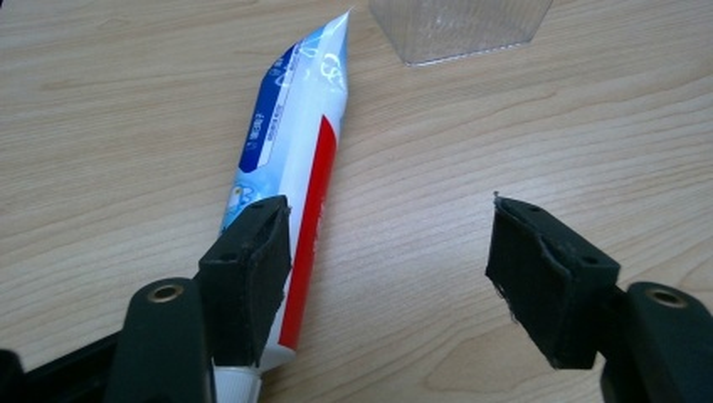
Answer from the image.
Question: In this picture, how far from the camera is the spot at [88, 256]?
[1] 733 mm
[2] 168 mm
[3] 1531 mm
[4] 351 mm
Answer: [2] 168 mm

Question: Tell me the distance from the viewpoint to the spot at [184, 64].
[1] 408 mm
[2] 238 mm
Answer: [2] 238 mm

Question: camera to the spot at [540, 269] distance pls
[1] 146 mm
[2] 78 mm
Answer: [2] 78 mm

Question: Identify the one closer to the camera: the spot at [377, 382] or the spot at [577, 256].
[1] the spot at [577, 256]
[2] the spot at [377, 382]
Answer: [1] the spot at [577, 256]

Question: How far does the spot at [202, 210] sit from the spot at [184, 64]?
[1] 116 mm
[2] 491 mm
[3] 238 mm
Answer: [1] 116 mm

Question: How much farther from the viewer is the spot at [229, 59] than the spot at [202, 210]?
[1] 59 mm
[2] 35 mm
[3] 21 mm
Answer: [1] 59 mm

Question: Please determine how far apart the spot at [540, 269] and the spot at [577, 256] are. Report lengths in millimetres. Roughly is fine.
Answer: 9 mm

